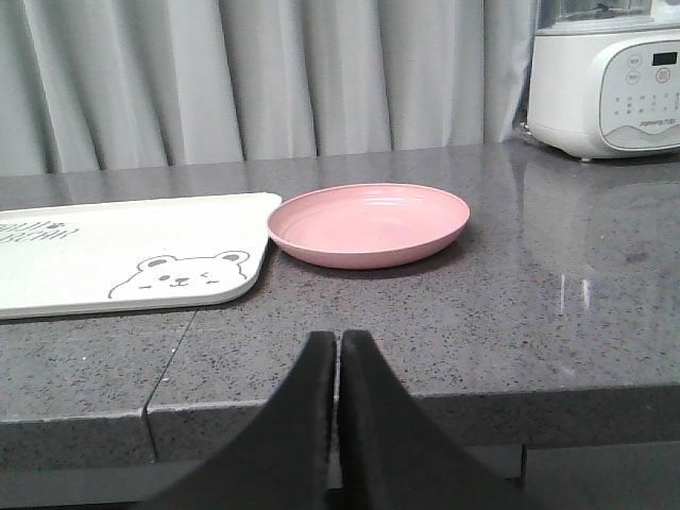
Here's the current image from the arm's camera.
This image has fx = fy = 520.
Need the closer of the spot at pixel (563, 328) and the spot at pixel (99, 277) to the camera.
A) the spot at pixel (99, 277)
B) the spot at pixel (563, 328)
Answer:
B
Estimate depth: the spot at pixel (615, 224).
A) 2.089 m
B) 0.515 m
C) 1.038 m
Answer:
B
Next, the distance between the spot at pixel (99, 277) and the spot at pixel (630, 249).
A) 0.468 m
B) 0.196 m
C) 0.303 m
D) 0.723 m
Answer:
A
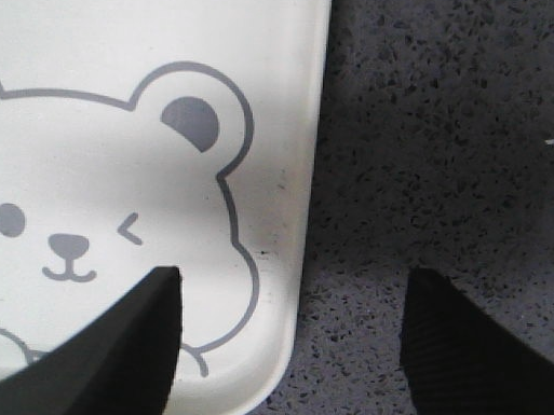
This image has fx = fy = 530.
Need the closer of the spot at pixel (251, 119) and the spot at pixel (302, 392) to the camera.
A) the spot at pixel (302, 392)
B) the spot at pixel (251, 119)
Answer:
B
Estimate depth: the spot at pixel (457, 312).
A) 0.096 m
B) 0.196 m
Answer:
A
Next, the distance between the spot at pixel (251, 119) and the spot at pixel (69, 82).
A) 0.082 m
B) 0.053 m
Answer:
B
